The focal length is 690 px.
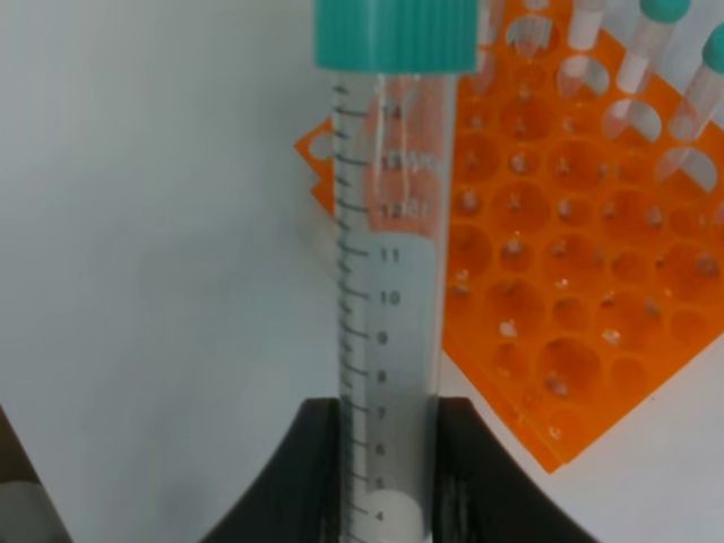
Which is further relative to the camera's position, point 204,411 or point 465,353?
point 204,411

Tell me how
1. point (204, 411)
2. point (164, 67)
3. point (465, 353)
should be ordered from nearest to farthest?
point (465, 353) → point (204, 411) → point (164, 67)

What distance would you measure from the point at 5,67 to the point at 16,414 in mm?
230

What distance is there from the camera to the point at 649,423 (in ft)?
1.137

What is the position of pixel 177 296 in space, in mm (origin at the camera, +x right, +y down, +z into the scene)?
(-106, 14, 392)

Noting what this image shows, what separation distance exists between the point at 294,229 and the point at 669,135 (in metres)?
0.204

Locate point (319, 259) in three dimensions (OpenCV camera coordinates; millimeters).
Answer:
(-26, -7, 392)

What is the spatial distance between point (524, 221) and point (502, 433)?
10.9 cm

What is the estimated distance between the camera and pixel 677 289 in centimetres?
33.1

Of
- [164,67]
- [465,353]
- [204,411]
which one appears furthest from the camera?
[164,67]

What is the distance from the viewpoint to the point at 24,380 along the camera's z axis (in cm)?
38.4

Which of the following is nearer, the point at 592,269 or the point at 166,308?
the point at 592,269

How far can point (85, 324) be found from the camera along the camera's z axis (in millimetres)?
392

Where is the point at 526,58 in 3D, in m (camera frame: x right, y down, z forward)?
(0.086, -0.113, 0.367)

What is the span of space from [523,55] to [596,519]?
0.237 meters

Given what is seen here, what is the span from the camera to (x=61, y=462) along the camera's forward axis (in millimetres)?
367

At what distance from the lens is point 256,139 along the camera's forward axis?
42.2 centimetres

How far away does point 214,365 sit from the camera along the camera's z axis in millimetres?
377

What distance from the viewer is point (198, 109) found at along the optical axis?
1.419ft

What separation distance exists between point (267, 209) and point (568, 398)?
19.9cm

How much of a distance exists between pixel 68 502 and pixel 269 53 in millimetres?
286

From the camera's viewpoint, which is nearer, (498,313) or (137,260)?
(498,313)

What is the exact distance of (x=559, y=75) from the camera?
0.366m
